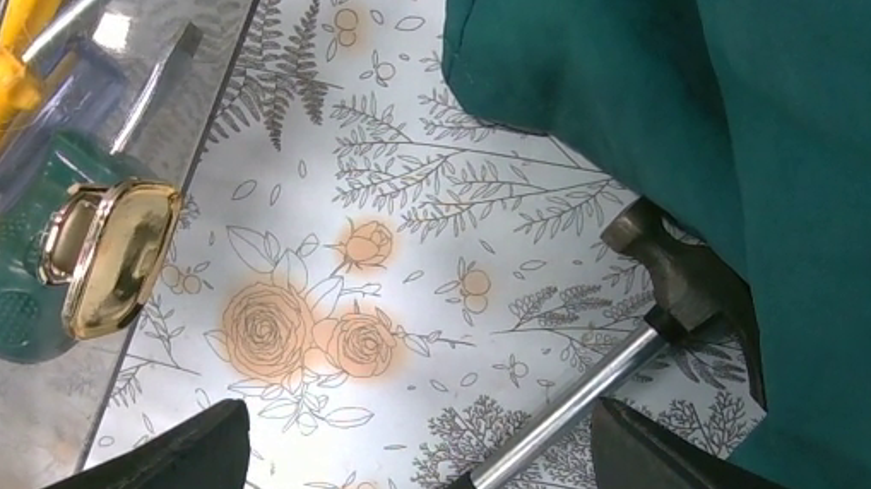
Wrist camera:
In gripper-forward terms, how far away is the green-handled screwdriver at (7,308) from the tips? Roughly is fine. About 27 millimeters
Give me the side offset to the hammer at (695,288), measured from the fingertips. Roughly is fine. Right: 90 millimeters
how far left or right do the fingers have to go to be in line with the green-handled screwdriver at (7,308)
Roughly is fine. Left: 101 millimeters
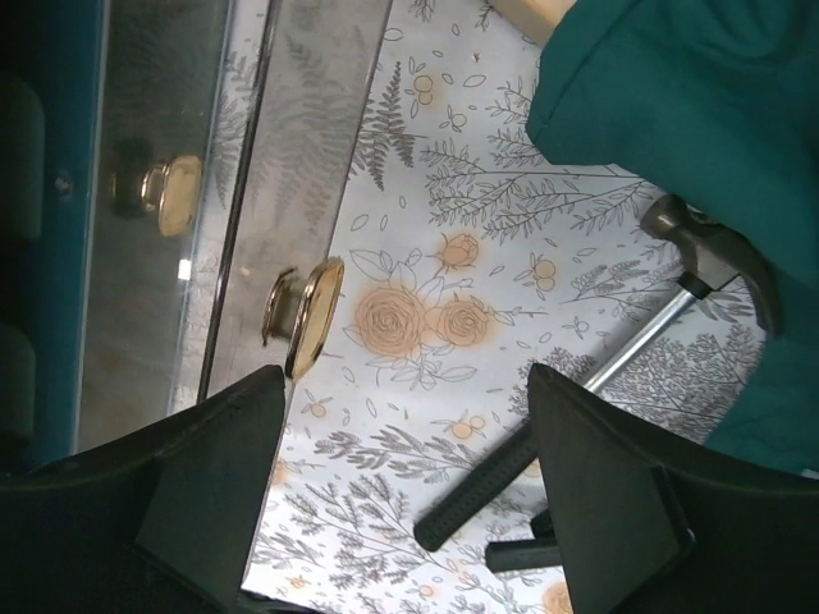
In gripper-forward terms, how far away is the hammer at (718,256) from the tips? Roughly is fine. About 82 millimeters
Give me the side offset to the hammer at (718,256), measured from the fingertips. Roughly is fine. Right: 139 millimeters
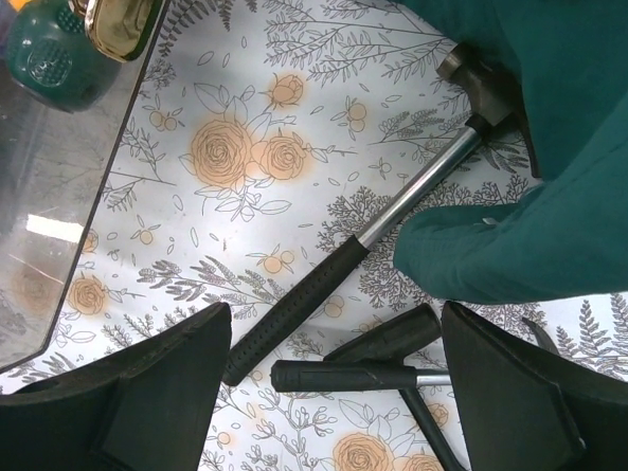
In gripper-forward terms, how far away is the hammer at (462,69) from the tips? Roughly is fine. About 135 millimeters
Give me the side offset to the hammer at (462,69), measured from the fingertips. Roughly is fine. Right: 65 millimeters
